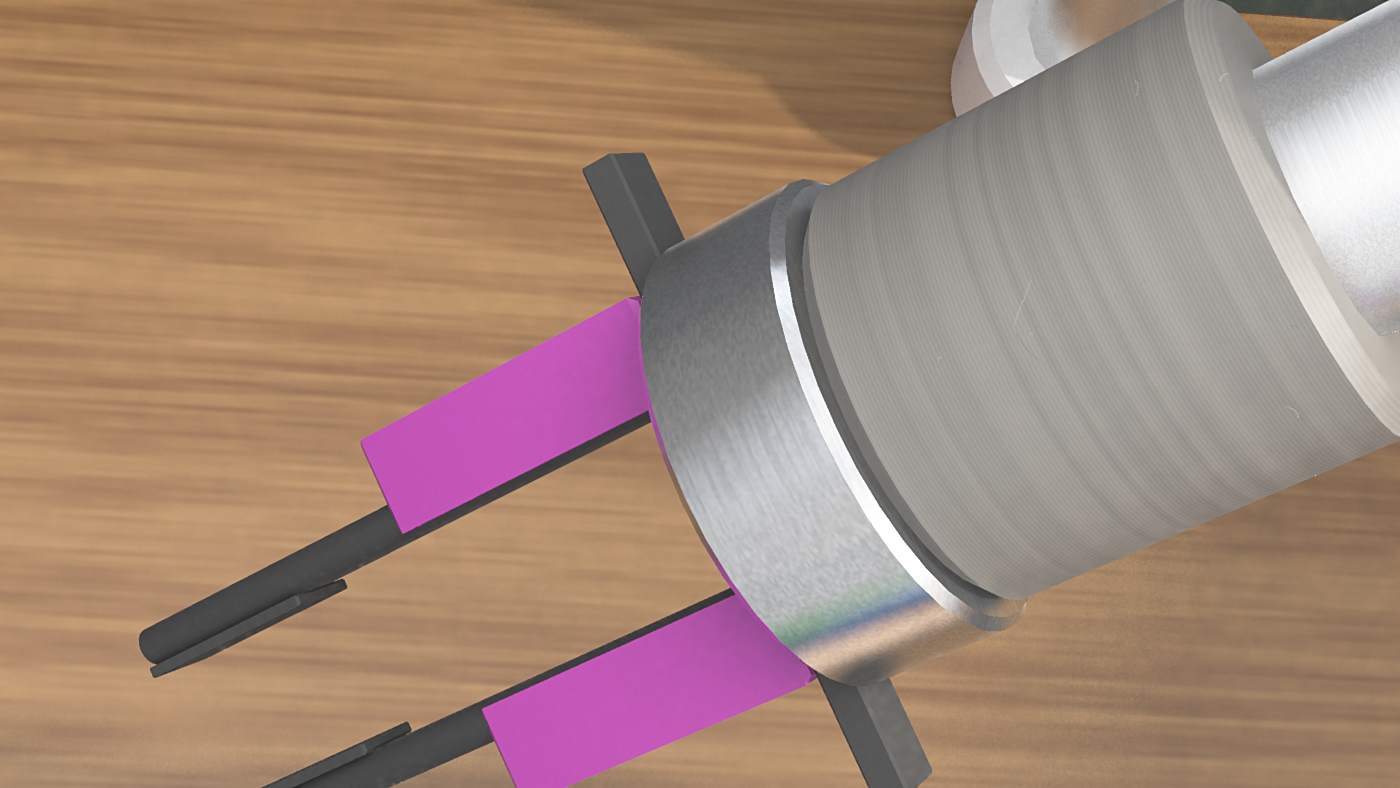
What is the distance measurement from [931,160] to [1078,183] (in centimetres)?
2.6

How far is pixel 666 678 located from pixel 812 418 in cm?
6.4

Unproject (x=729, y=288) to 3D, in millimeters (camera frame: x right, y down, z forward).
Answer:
(4, -15, 300)

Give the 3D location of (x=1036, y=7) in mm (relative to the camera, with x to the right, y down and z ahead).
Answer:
(88, -101, 567)

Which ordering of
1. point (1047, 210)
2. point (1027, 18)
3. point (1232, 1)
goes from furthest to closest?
point (1232, 1) > point (1027, 18) > point (1047, 210)

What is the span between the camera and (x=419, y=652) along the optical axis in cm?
52.8

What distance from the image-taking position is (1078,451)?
0.924 feet

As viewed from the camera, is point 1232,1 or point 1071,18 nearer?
point 1071,18

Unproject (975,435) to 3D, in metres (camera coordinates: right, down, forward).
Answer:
(0.036, 0.005, 0.284)

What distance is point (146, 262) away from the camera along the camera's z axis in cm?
56.0

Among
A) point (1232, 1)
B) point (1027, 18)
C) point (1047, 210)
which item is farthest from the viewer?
point (1232, 1)

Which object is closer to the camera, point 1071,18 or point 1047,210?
point 1047,210

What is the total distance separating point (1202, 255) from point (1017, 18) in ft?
1.046

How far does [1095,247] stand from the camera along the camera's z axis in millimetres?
274

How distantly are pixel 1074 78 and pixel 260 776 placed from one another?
11.94 inches

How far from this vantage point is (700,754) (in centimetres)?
52.6

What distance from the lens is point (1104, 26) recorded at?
0.539m

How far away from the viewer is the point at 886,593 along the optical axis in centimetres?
29.6

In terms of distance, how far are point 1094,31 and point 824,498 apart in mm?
286

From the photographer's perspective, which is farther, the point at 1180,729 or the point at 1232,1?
the point at 1232,1

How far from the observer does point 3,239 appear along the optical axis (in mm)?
559

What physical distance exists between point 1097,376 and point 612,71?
340mm

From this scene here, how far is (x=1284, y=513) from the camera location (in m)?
0.566
